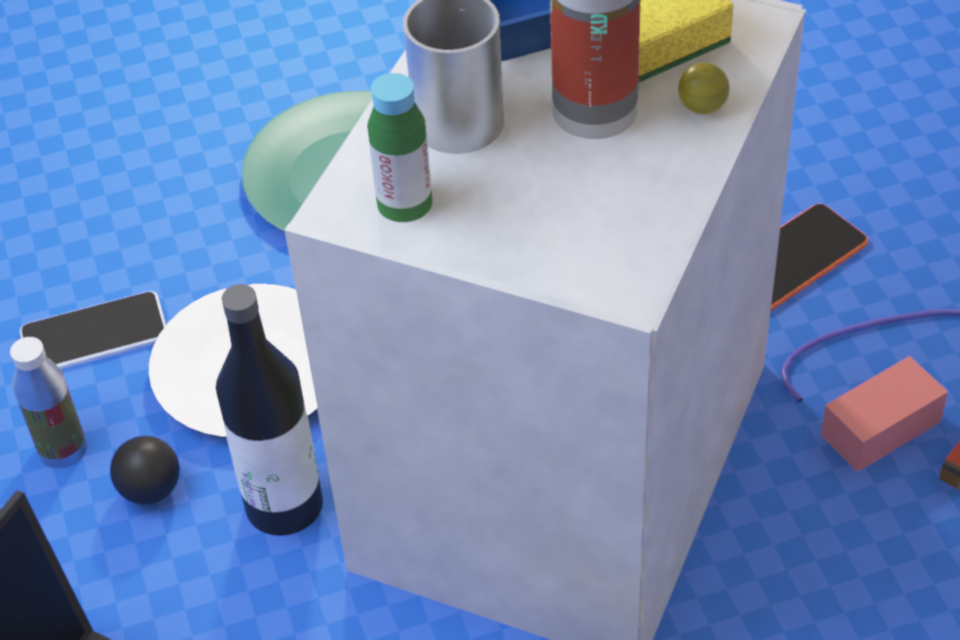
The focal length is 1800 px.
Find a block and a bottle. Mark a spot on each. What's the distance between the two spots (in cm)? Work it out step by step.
Block: at (883, 413), depth ≈ 173.0 cm
Bottle: at (47, 406), depth ≈ 171.9 cm
Gap across the image ≈ 79.9 cm
Depth gap = 173.0 - 171.9 = 1.1 cm
Distance = √(gap across the image² + depth gap²) = √(79.9² + 1.1²) = 79.9 cm
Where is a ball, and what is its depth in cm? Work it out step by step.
Pixel: (703, 88)
Edges: (685, 106), (721, 70)
Span in pixels = √((721 - 685)² + (106 - 70)²) = 51 px
Real span ≈ 3.9 cm
Distance from the camera = focal length · real span / span in pixels = 1800 · 3.9 / 51 = 137.6 cm
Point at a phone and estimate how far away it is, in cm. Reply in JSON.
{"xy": [99, 329], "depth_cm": 189.8}
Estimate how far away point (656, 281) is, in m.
1.298
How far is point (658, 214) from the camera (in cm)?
134.2
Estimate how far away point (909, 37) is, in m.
2.156
